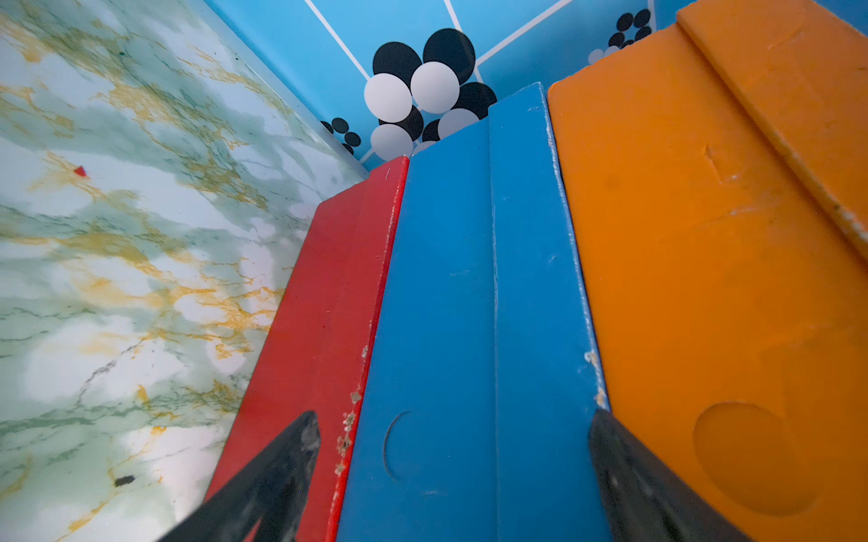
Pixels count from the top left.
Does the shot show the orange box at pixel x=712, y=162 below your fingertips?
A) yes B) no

B) no

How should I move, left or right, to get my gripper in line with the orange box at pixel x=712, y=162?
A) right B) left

A) right

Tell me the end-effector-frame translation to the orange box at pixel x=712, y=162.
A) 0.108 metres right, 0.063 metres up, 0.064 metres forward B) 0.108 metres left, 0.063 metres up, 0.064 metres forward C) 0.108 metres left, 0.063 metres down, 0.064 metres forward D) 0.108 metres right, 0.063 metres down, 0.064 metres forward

A) 0.108 metres right, 0.063 metres up, 0.064 metres forward

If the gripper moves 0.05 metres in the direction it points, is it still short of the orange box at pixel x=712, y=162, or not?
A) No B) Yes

B) Yes

